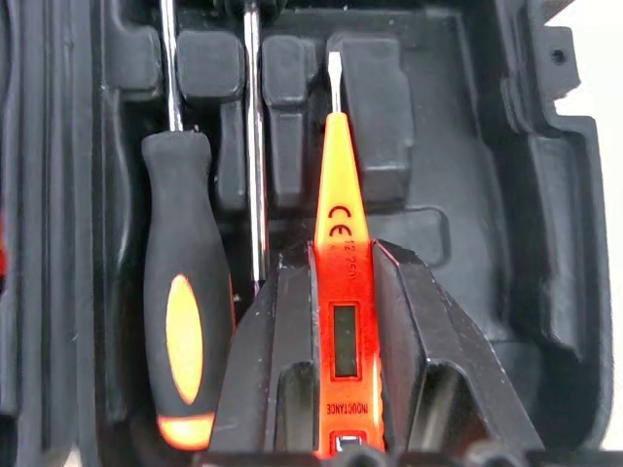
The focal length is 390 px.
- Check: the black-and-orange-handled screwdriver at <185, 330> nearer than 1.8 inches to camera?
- no
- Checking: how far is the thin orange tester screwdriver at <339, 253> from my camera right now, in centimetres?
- 9.8 centimetres
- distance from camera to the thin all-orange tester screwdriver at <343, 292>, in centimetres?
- 9.6 centimetres
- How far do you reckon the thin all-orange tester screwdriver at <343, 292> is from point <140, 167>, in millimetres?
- 64 millimetres
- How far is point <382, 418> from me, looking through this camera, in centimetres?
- 9.2 centimetres
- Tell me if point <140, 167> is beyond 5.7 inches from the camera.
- no
